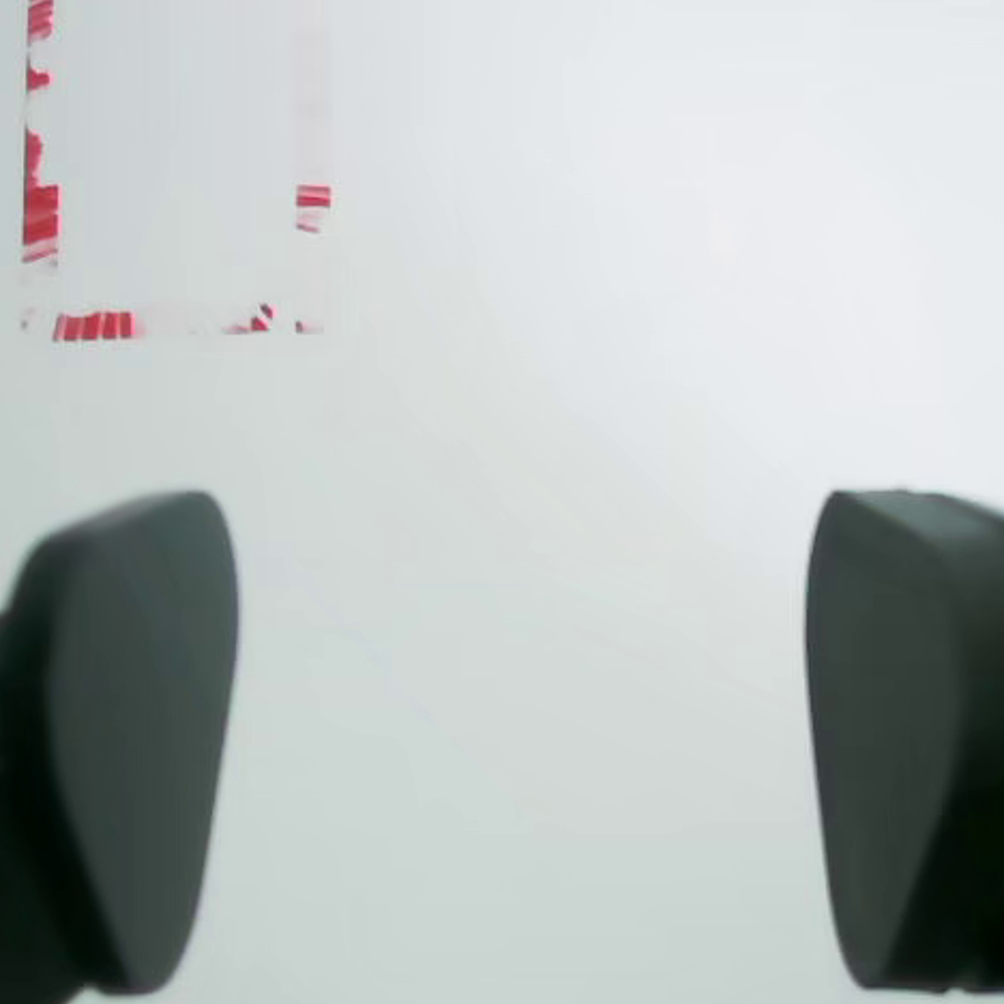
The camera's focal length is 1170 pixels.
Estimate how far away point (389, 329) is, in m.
0.305
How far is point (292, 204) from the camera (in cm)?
31.4
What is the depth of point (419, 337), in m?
0.304
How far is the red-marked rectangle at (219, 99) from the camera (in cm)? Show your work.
Real span ~ 8.7 cm
Edge pixels: (24, 99), (331, 99)
Span in the image = 331 - 24 = 307 px
Distance from the camera = focal length * real span / span in the image = 1170 * 8.7 / 307 = 33.2 cm
